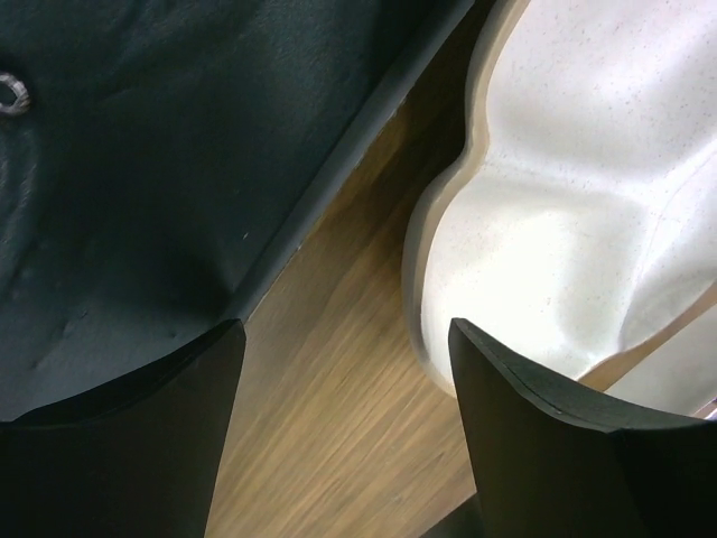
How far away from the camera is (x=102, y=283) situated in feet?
0.41

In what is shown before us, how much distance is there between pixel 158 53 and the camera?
100 millimetres

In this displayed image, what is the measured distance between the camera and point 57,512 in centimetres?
6.1

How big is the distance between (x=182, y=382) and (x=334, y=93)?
0.09 meters

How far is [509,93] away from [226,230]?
9.0 cm

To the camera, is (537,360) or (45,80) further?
(537,360)

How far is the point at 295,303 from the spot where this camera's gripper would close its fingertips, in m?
0.02

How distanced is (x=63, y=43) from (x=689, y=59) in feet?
0.61

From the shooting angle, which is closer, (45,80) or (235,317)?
(45,80)

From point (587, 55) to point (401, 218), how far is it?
0.249ft

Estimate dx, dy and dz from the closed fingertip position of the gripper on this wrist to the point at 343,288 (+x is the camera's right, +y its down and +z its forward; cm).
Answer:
(-0.1, -1.3, 1.9)

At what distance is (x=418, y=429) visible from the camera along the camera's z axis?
0.842 ft

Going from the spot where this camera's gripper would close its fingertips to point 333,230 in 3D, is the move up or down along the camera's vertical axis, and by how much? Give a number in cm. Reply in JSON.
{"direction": "up", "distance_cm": 3.4}

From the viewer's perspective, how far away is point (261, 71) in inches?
4.41

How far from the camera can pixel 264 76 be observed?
0.11 metres

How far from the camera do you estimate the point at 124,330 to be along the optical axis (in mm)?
137

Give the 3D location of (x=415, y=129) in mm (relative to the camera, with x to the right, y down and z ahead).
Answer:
(17, -46, 142)

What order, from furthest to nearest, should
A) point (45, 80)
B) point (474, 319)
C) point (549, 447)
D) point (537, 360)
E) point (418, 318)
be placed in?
point (537, 360)
point (474, 319)
point (418, 318)
point (45, 80)
point (549, 447)

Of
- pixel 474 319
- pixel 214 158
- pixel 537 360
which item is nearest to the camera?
pixel 214 158

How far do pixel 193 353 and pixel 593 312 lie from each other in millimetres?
177

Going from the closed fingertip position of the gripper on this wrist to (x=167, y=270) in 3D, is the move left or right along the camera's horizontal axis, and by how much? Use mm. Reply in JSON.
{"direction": "left", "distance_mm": 52}

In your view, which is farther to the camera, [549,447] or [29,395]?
[29,395]

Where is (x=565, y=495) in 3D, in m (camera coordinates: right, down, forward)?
(0.030, 0.033, 0.065)

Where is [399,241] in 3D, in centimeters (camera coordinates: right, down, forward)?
(1.4, -1.1, 16.7)

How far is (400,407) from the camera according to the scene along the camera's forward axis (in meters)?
0.23

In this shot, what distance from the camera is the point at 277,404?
0.19m

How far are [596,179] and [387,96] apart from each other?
7.6cm
